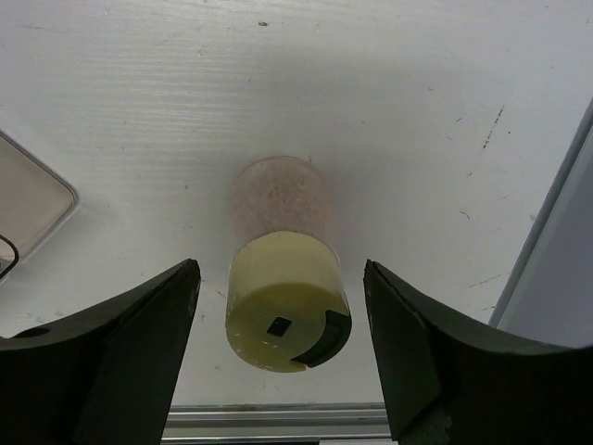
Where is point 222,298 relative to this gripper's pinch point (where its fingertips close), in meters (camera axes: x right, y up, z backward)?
(-0.047, -0.033, -0.110)

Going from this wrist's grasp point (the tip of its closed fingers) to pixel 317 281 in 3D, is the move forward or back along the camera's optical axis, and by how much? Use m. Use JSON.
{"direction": "back", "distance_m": 0.023}

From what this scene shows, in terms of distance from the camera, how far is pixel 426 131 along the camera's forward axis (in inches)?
8.25

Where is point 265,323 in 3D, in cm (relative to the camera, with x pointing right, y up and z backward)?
(-1.1, -3.4, -13.0)

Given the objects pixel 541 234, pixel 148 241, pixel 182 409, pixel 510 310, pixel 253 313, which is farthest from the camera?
pixel 182 409

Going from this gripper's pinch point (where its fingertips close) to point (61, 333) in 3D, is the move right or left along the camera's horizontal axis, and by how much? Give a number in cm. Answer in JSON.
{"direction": "left", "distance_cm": 4.2}

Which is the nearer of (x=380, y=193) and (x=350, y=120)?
(x=350, y=120)

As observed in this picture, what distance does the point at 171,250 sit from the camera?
236 millimetres

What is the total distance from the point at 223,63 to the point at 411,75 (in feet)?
0.326

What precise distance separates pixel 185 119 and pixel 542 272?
0.277 m

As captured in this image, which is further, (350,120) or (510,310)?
(510,310)

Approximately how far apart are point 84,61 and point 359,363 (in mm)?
285

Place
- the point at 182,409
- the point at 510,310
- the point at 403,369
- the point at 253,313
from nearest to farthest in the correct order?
the point at 403,369 < the point at 253,313 < the point at 510,310 < the point at 182,409

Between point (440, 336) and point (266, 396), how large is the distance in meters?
0.282

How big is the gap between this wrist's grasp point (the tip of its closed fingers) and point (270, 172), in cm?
7.2

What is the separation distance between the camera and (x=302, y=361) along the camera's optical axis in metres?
0.141

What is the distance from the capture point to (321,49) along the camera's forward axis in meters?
0.183

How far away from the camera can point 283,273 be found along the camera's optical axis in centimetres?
12.7

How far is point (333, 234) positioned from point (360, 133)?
0.222ft

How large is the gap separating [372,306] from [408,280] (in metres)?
0.141

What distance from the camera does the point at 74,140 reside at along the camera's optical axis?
0.196 metres

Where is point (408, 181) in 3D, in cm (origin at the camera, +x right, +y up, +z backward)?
(6.9, 2.9, -22.5)

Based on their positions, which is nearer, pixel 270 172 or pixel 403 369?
pixel 403 369

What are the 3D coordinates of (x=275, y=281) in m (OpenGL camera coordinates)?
(-0.007, -0.018, -0.124)

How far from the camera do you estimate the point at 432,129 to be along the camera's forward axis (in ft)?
0.686

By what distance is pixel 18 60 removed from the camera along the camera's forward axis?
0.574 ft

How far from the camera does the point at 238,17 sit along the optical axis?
17.3cm
